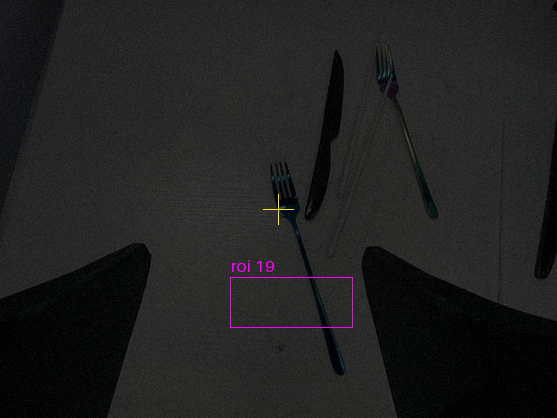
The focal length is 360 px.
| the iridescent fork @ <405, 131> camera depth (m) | 0.413 |
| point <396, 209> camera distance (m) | 0.387 |
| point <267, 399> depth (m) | 0.326 |
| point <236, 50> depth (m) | 0.435 |
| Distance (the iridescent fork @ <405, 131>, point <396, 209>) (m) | 0.093 |
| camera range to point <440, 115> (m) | 0.424 |
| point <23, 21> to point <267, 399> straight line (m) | 0.501 |
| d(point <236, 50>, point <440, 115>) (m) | 0.252 |
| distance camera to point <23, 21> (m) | 0.420 |
